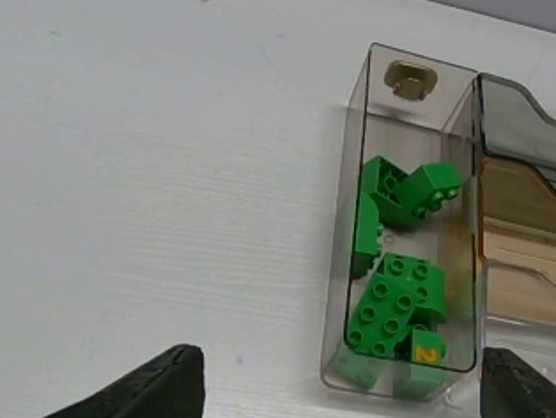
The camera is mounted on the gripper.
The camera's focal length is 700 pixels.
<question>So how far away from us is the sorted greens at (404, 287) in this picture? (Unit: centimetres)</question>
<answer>42 centimetres.</answer>
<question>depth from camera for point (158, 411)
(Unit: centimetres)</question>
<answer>12 centimetres.</answer>
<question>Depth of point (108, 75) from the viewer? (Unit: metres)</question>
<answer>0.51 metres.</answer>
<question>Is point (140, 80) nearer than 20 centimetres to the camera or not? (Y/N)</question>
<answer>N.</answer>
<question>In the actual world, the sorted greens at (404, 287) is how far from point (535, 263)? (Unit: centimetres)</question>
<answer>14 centimetres.</answer>
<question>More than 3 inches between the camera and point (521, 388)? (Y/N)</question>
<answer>Y.</answer>
